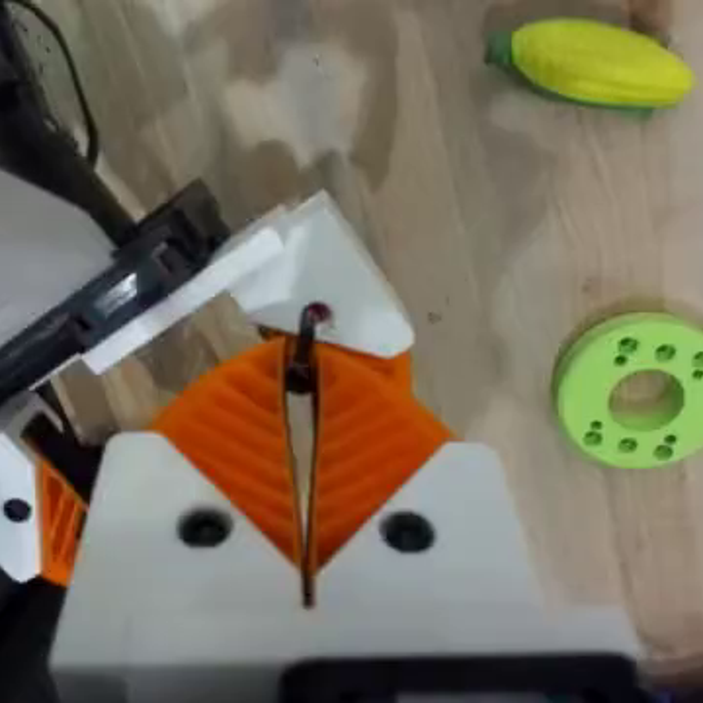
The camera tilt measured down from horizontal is 66 deg.
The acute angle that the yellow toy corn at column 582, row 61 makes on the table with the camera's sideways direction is 15 deg.
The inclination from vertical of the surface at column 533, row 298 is 90 deg.
